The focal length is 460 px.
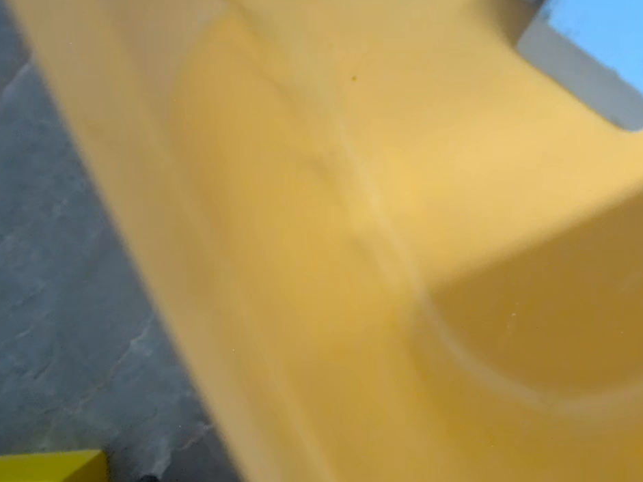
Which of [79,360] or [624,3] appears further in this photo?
[79,360]

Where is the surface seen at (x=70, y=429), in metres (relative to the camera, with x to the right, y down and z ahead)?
(-0.052, 0.037, 0.107)

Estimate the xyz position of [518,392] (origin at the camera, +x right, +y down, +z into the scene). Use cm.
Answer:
(4.0, 2.9, 8.9)

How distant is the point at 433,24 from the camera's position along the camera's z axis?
0.09 m

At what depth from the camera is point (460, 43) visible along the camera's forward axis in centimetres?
9.0

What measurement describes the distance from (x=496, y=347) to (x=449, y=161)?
37 mm

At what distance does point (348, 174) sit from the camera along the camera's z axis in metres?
0.09

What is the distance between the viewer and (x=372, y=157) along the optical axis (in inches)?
3.65

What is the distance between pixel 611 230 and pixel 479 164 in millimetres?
30

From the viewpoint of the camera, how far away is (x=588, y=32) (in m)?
0.07

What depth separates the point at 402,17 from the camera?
0.09 meters

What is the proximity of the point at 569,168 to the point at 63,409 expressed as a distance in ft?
0.38

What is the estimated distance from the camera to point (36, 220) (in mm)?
106

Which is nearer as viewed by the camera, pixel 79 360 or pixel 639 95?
pixel 639 95

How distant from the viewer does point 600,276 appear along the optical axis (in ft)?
0.28

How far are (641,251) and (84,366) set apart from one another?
0.12m

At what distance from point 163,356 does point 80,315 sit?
20mm

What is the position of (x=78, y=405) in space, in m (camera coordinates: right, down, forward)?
(-0.050, 0.033, 0.106)

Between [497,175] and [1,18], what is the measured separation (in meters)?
0.11

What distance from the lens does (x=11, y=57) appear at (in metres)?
0.11
